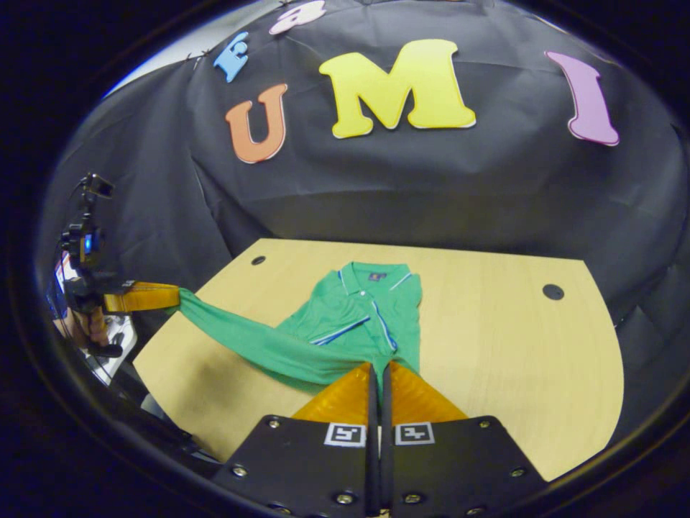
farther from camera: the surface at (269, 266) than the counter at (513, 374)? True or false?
True.
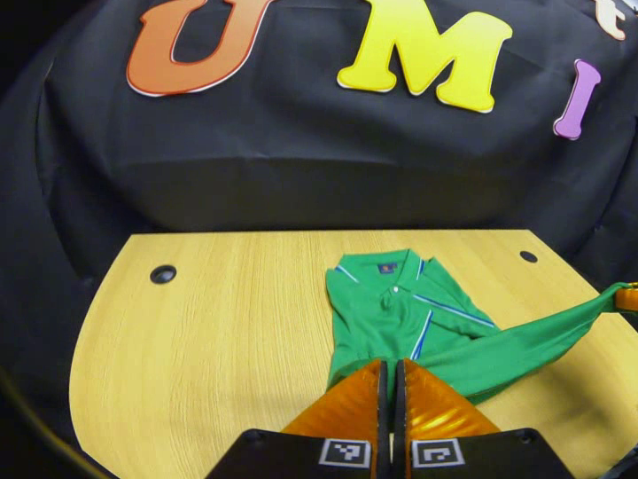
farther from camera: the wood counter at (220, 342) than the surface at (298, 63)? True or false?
False.
